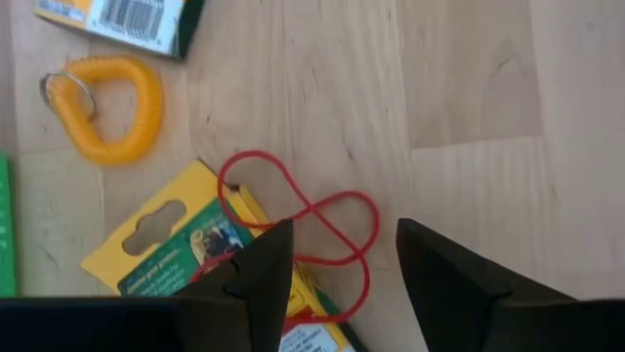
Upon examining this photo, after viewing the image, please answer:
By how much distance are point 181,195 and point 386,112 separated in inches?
3.51

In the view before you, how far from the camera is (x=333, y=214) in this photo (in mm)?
129

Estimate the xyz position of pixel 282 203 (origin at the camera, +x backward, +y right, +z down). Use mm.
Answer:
(-133, -13, 11)

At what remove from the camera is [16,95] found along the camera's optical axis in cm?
16.2

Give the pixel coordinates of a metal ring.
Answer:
[94, 97]

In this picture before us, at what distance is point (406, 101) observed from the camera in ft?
0.412

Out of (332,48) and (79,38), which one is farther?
(79,38)

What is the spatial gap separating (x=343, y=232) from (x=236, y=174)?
52mm

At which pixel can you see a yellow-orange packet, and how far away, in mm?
(181, 256), 130 mm

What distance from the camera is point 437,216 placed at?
0.122 meters

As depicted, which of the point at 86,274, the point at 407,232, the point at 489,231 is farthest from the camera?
the point at 86,274

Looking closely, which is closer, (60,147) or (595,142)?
(595,142)

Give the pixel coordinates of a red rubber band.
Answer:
[305,227]

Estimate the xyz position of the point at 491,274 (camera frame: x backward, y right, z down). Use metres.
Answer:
(-0.066, 0.038, 0.020)

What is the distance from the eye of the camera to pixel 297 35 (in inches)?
5.31

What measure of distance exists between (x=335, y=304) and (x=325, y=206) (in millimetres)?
39

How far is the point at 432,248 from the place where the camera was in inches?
3.15

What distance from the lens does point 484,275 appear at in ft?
0.216

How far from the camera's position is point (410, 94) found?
12.5 cm

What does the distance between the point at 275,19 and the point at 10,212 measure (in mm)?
155
